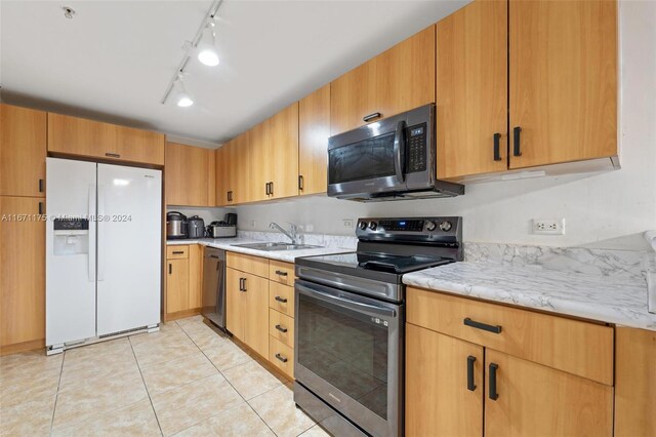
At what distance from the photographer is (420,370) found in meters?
1.17

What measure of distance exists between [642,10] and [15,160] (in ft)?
13.9

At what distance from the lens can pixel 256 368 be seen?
7.25ft

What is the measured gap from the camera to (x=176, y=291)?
3250 mm

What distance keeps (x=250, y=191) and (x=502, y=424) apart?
2663mm

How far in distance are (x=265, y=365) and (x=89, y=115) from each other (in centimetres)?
315

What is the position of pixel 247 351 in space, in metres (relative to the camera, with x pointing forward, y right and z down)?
(2.50, -0.72, 1.19)

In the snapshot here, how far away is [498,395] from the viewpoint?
966mm

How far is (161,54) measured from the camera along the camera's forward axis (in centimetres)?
192

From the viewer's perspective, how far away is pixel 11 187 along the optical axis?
7.89ft

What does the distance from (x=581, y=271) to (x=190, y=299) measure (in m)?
3.57

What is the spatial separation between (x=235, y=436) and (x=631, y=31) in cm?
268

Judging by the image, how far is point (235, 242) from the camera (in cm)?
325

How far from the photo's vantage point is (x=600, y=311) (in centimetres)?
76

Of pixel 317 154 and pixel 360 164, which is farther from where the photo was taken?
pixel 317 154

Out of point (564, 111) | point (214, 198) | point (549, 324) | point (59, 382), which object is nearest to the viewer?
point (549, 324)

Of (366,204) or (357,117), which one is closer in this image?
(357,117)

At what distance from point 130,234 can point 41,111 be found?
135cm

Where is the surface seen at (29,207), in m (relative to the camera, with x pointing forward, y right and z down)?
(2.47, -2.65, -0.10)

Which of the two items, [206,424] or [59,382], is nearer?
[206,424]

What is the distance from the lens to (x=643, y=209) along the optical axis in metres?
1.15

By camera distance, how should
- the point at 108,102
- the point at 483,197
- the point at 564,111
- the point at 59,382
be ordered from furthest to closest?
the point at 108,102
the point at 59,382
the point at 483,197
the point at 564,111

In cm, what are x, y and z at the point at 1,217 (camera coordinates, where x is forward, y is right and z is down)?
(238, -279, 0)
